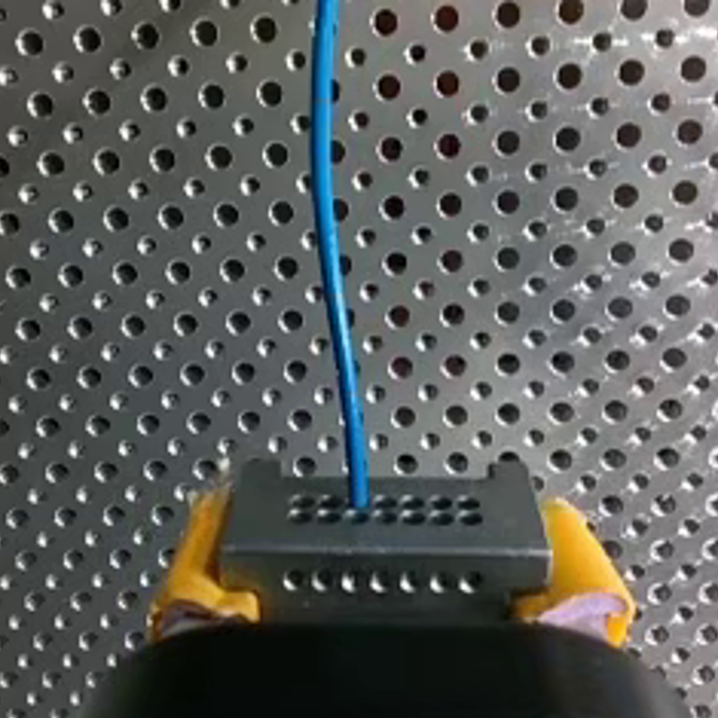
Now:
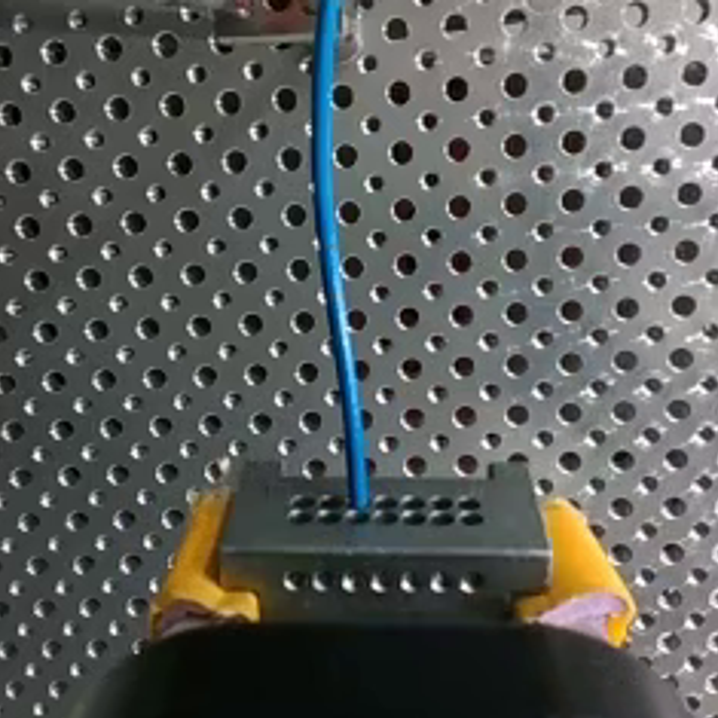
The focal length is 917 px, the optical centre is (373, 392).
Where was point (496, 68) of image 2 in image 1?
out of view
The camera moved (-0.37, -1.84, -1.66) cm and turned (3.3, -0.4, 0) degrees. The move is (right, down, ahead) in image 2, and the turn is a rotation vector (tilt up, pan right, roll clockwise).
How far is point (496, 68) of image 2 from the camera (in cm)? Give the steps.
Match in image 1: out of view, so can't triangulate
Estimated depth ≈ 31.6 cm
